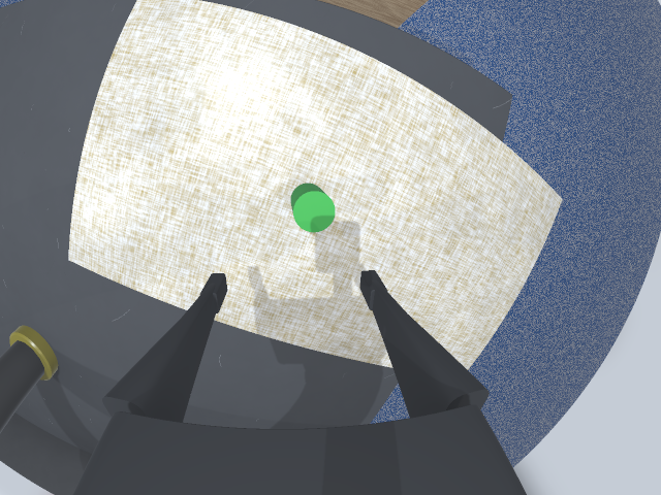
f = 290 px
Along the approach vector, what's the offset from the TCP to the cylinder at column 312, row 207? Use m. 0.042
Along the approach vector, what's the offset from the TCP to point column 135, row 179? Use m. 0.085
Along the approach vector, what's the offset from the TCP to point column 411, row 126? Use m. 0.095
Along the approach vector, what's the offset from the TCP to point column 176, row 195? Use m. 0.086
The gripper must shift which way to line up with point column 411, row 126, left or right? right
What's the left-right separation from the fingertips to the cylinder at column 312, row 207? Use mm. right: 13
